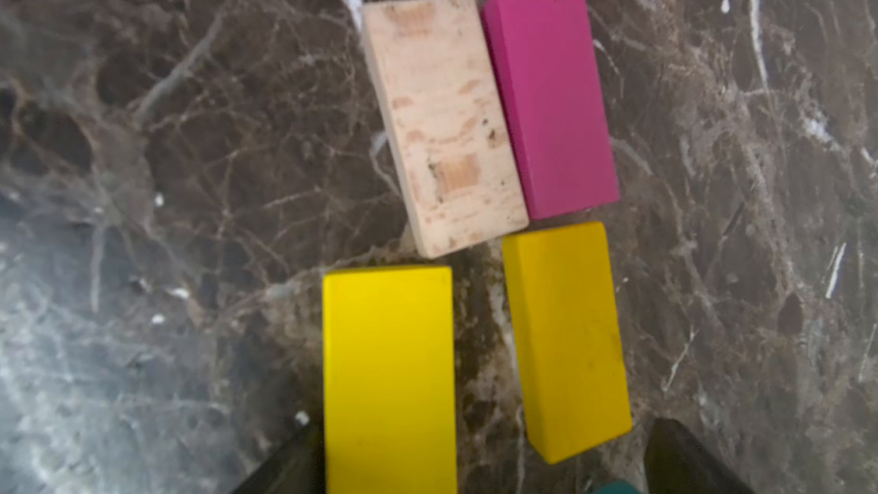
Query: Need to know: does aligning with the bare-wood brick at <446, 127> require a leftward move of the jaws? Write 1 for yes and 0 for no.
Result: 1
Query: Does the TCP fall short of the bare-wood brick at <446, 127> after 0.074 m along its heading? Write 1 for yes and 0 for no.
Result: 0
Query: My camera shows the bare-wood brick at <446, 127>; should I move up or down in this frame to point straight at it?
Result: Head up to aim at the bare-wood brick at <446, 127>.
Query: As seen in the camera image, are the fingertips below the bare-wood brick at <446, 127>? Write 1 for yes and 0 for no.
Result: 1.
